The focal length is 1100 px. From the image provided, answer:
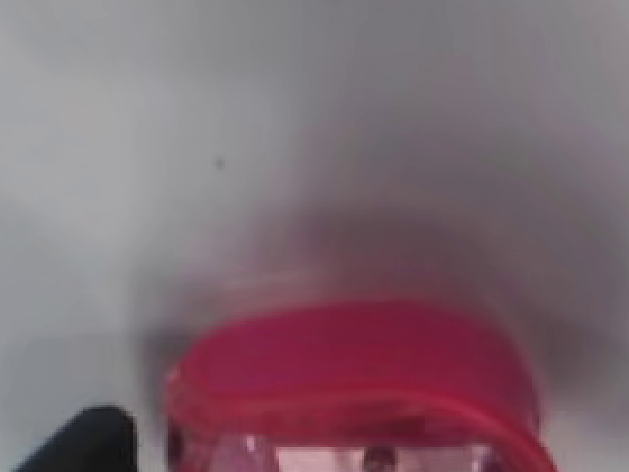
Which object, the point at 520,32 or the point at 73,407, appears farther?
the point at 73,407

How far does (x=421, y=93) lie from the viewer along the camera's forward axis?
0.360 ft

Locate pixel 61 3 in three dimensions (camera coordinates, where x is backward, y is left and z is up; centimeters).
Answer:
(-10.6, 2.4, 2.2)

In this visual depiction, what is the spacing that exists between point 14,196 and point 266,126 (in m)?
0.027

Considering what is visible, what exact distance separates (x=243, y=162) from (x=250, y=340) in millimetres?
18

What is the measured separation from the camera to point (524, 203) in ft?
0.378

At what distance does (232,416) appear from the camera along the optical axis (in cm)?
11.0

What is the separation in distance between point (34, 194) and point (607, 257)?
6.1 cm

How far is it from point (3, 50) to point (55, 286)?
0.086ft

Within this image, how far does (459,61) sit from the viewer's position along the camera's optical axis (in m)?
0.108

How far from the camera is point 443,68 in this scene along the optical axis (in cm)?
10.8

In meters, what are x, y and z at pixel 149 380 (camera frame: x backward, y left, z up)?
(-0.126, 0.018, -0.016)

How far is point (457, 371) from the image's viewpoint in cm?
10.9

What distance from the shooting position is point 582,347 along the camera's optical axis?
0.124 m

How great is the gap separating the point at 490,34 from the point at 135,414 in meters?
0.059

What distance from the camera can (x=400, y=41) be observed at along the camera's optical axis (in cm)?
10.7

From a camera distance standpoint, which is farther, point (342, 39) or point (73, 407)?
point (73, 407)

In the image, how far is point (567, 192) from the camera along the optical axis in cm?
11.5

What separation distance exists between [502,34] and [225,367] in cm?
4.3

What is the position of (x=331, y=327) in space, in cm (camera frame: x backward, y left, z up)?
(-11.2, -0.2, -0.9)
